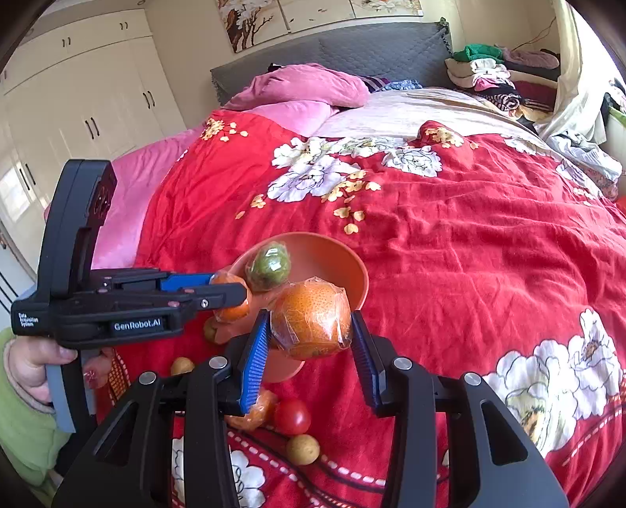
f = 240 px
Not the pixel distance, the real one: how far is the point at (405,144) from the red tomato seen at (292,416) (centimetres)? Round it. 50 centimetres
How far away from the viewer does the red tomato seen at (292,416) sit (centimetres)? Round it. 13 centimetres
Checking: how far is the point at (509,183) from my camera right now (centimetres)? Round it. 26 centimetres
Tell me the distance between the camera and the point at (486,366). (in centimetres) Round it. 12 centimetres
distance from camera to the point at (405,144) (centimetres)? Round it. 44 centimetres
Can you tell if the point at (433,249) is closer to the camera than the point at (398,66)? yes
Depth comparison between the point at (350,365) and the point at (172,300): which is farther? the point at (350,365)
